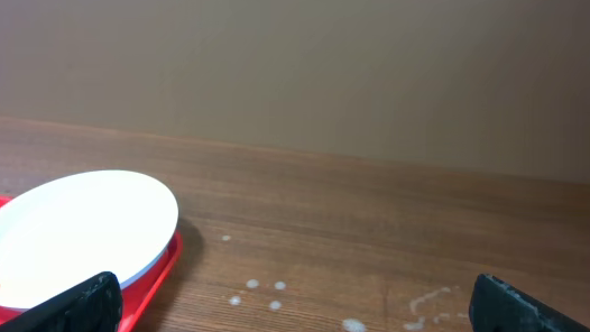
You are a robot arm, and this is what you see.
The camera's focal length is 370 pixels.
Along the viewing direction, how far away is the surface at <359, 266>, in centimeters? 38cm
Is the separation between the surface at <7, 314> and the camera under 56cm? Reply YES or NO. YES
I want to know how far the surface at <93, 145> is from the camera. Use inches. 23in
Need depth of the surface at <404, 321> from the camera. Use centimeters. 33cm
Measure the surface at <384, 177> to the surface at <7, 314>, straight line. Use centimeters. 47cm
